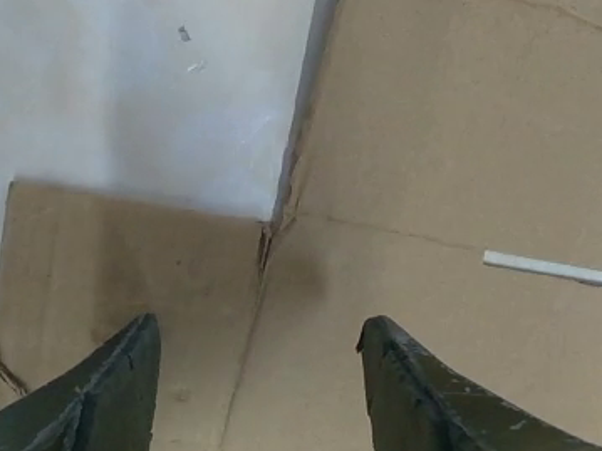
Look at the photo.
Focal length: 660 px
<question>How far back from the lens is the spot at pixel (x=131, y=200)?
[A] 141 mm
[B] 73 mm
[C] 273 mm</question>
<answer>A</answer>
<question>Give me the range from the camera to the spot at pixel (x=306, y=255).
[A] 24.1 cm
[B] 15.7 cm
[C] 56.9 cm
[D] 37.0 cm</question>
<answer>B</answer>
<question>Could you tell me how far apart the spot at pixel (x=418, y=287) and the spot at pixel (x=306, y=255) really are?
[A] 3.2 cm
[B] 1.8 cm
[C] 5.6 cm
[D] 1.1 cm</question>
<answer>A</answer>
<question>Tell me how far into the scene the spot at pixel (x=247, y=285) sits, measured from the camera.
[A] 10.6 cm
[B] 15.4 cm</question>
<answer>B</answer>
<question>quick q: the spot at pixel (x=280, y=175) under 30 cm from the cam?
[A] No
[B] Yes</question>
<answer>B</answer>
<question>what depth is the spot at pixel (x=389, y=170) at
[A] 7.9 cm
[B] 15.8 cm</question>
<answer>B</answer>
